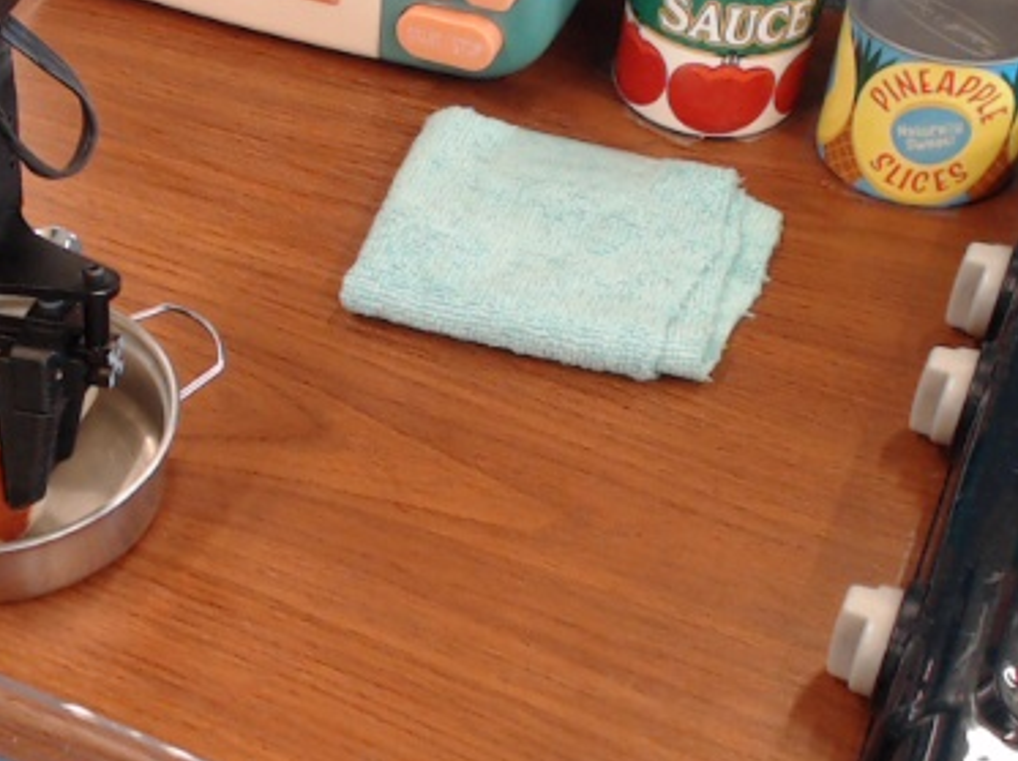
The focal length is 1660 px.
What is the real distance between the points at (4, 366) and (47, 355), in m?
0.012
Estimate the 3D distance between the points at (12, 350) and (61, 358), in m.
0.012
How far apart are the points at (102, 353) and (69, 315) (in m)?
0.012
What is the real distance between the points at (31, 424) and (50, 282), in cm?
3.7
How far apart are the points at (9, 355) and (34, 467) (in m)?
0.032
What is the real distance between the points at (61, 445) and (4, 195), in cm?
6.8
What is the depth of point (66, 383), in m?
0.410
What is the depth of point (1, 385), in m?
0.402
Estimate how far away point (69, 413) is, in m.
0.433
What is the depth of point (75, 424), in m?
0.434
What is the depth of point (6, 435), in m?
0.411
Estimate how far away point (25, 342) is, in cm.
39.8
